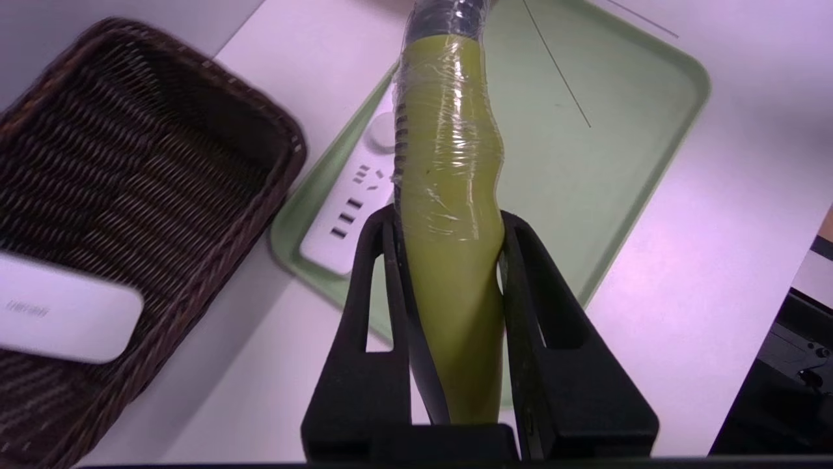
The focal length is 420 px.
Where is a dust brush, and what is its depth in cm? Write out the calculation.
Pixel: (450, 195)
Endpoints: (399, 212), (500, 211)
Apparent size = sqrt((500 - 399)^2 + (212 - 211)^2) = 101 px
Actual size: about 2.5 cm
Distance = focal length * actual size / apparent size = 420 * 2.5 / 101 = 10.4 cm
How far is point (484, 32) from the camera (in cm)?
42.5
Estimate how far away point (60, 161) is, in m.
0.331
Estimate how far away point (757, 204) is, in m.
0.377
